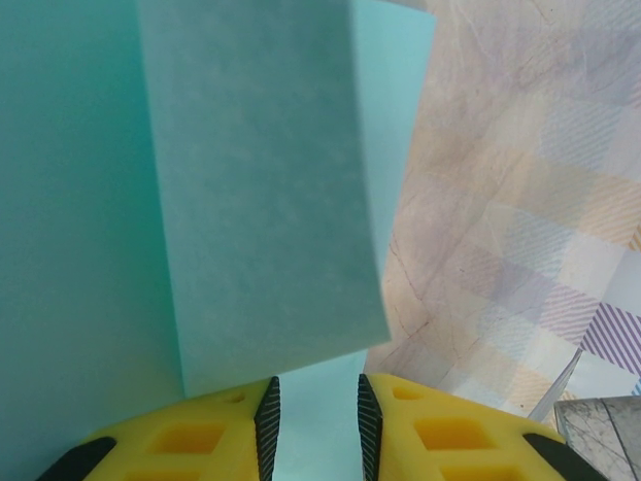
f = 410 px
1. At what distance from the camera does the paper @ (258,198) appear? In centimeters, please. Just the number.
6.7
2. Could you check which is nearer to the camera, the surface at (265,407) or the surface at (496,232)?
surface at (265,407)
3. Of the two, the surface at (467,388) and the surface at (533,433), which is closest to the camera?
surface at (533,433)
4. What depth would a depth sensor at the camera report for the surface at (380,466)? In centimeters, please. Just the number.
7.0
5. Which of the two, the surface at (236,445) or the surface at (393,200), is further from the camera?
surface at (393,200)
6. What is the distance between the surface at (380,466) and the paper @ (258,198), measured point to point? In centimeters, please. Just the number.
5.1
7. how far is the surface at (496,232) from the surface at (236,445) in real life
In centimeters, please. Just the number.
13.0
